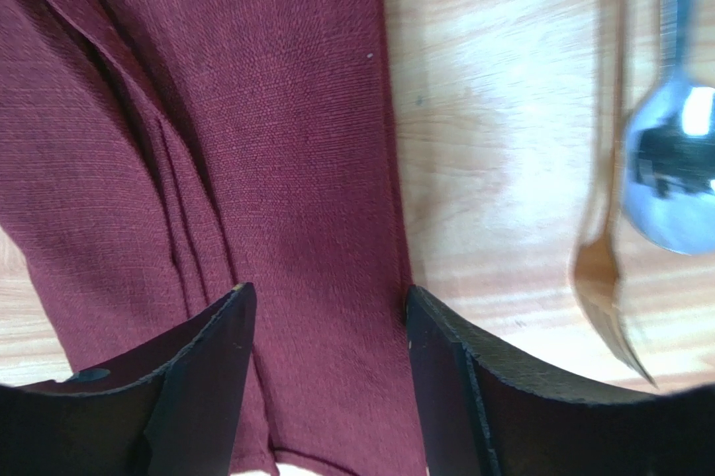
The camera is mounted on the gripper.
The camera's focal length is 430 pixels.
How far do the fingertips need to slide left or right to match up with the shiny silver metal spoon located at x=686, y=179? (in centimetres) Round it. Answer in JSON. Count left as positive.
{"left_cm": -11}
What's the horizontal offset of the cloth located at x=163, y=129 from the tool tip in this view? (in centimetres) Round it. Answer in JSON. Positive means left.
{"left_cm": 6}
I need to line up with the slim golden-brown fork located at x=598, y=281. How far sideways? (in centimetres) Round it. Answer in JSON. Use signs: + is left.
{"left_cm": -9}
